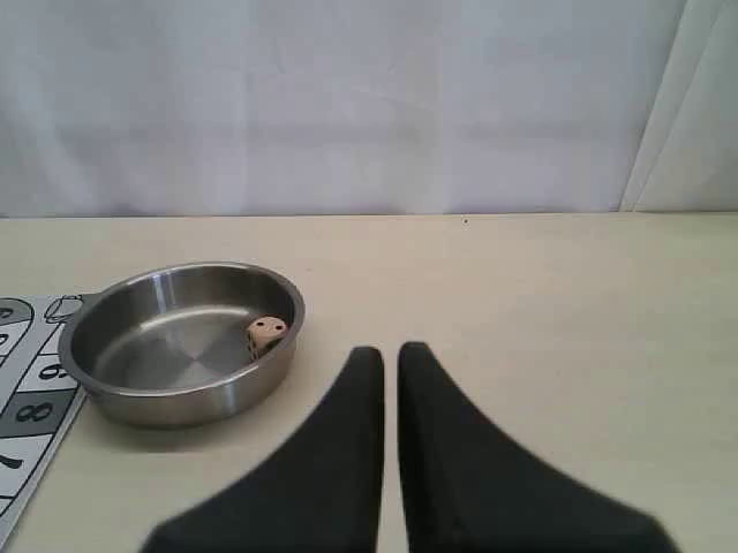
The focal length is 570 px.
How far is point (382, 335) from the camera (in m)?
0.496
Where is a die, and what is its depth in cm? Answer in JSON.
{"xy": [266, 336], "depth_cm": 44.3}
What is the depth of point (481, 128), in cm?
67.5
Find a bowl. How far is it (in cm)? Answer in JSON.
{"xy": [174, 402], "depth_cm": 36.3}
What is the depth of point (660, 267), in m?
0.603
